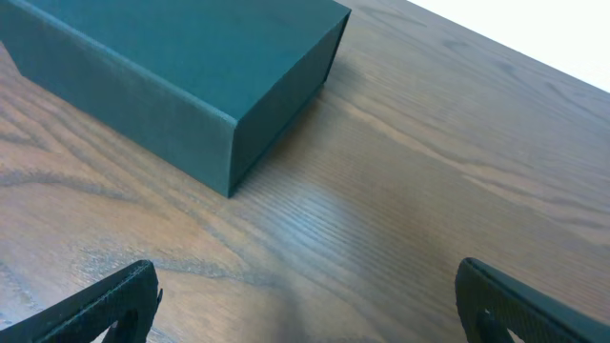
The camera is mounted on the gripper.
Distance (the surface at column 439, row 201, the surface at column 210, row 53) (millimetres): 223
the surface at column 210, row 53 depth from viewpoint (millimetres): 191
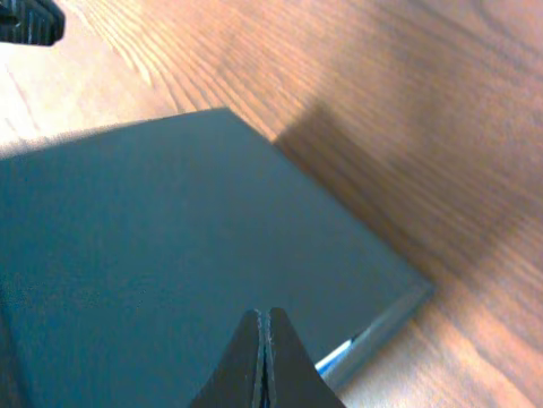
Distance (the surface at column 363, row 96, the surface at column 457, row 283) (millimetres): 176
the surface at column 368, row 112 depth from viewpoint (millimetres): 329
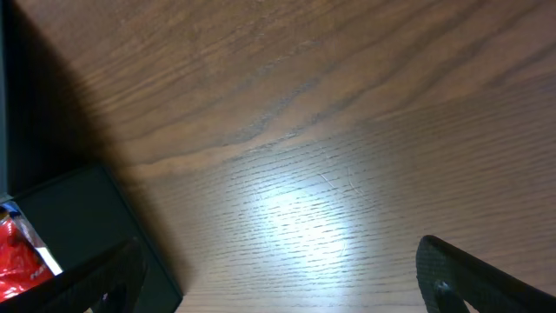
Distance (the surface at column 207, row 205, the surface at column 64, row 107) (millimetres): 168
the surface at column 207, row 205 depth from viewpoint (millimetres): 262
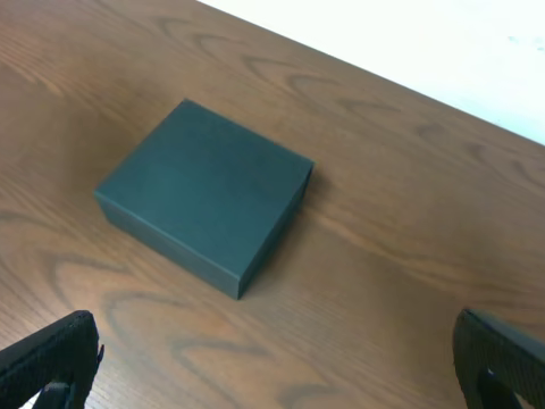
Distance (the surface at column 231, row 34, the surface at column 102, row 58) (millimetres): 244
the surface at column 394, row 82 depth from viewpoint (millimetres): 687
